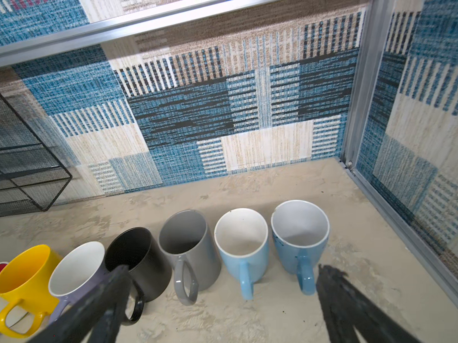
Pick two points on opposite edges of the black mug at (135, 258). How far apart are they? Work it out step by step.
Physical size ≈ 12.1 cm
Opposite edges: (117, 237), (163, 291)
Size in the image = √((163 - 117)² + (291 - 237)²) = 71 px
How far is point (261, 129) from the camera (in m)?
0.531
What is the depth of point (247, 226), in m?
0.338
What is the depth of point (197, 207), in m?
0.495
